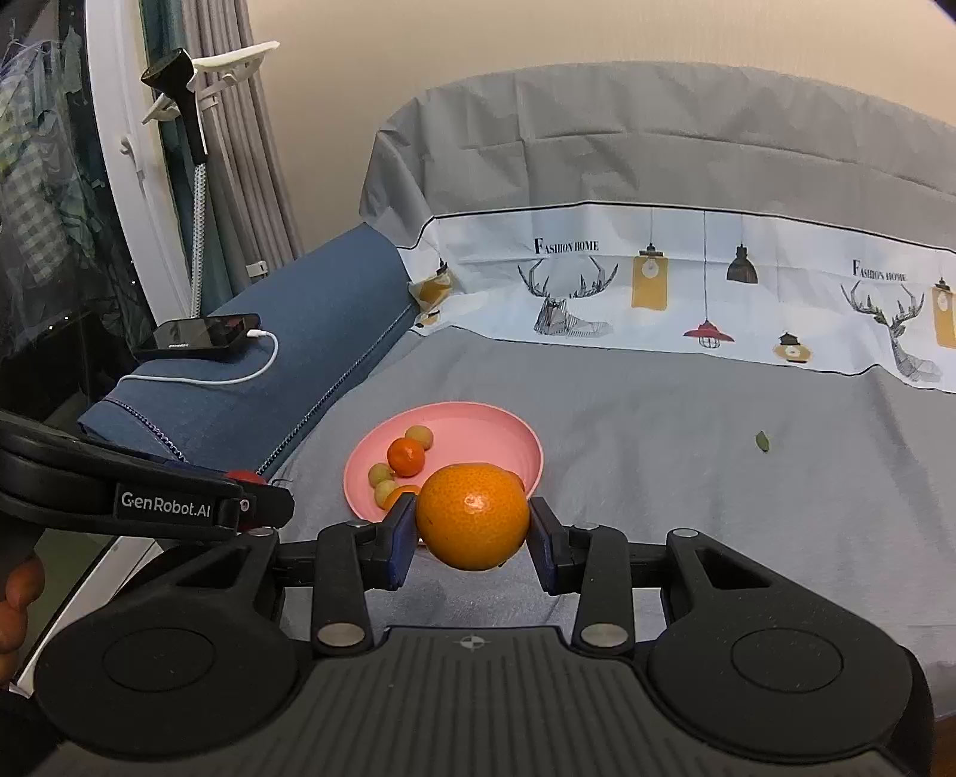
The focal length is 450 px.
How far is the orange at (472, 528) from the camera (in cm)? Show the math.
Real span ≈ 3.2 cm
Edge pixels: (472, 463), (472, 570)
Span in the image = 570 - 463 = 107 px
Depth = focal length * real span / span in the image = 450 * 3.2 / 107 = 13.5 cm
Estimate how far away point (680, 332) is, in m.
0.630
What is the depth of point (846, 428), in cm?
40.3
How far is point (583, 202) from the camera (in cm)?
69.4
